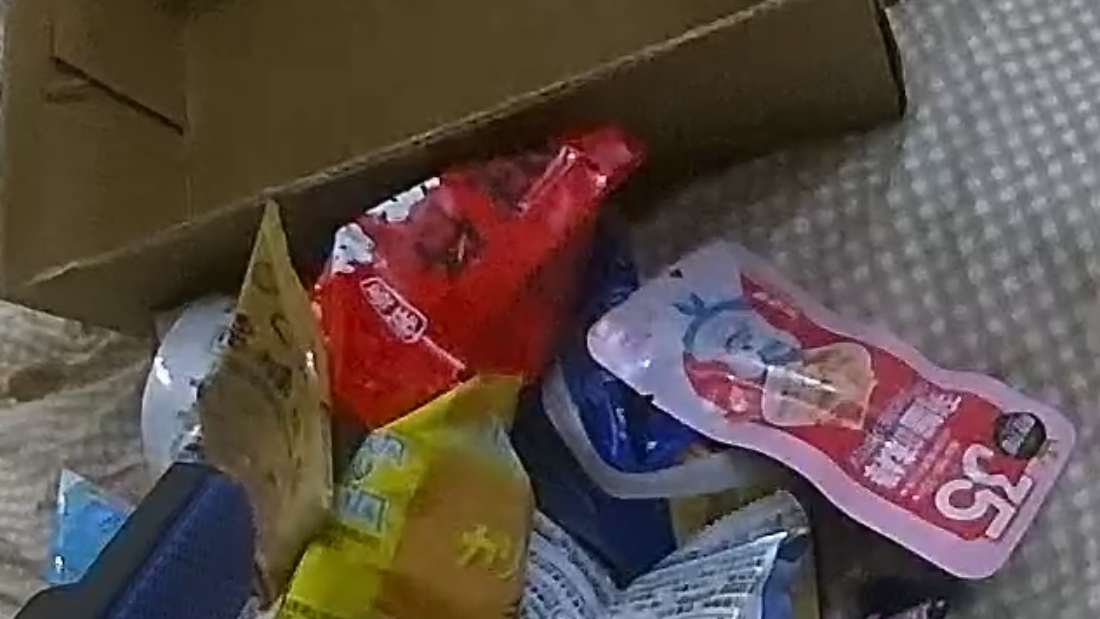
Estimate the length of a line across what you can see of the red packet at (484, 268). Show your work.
Real span ≈ 5.3 cm
Opposite edges: (451, 169), (521, 379)
Span in the image = √((521 - 451)² + (379 - 169)²) = 221 px
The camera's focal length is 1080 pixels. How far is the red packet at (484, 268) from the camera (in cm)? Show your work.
Depth = focal length · real span / span in the image = 1080 · 5.3 / 221 = 25.9 cm
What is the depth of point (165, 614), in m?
0.085
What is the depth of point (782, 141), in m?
0.309
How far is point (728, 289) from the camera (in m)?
0.274
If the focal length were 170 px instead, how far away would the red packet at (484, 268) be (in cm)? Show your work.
Depth = focal length · real span / span in the image = 170 · 5.3 / 221 = 4.1 cm
